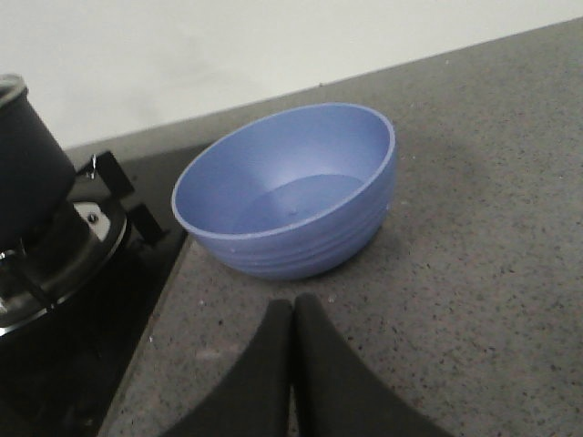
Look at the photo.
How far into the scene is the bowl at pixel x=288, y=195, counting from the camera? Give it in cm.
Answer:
35.0
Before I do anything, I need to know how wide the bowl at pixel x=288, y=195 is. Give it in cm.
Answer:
12.5
